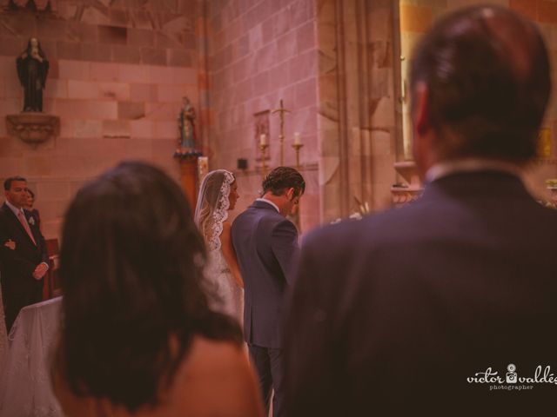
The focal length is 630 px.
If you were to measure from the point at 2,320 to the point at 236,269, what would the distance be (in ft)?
6.82

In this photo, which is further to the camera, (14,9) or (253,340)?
(14,9)

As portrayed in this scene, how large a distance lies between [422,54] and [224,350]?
0.61m

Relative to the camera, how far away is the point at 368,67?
7789 mm

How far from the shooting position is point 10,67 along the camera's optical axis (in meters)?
9.86

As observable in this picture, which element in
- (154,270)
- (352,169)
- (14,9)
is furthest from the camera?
(14,9)

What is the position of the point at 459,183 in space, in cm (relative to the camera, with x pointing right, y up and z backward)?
(27, 4, -95)

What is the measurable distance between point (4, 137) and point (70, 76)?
1450 mm

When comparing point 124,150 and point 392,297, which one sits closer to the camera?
point 392,297

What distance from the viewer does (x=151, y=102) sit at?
10859 mm

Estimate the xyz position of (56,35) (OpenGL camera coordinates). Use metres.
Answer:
(-3.57, 2.79, -10.18)

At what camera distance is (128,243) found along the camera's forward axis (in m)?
1.11

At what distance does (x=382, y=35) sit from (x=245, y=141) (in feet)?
10.2

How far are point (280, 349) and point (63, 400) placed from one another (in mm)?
2115

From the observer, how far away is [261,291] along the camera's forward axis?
10.9ft

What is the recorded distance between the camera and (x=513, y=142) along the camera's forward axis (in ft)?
3.12

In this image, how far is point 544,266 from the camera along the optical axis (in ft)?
3.01

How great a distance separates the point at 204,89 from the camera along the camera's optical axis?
11.3 meters

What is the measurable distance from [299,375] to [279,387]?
2429 mm

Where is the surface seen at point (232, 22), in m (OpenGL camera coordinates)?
(-0.75, 3.08, -10.46)

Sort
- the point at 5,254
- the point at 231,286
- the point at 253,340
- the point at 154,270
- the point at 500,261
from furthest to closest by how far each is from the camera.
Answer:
the point at 5,254
the point at 231,286
the point at 253,340
the point at 154,270
the point at 500,261

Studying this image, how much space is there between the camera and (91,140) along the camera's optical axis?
34.3 ft

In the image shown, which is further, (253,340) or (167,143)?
(167,143)
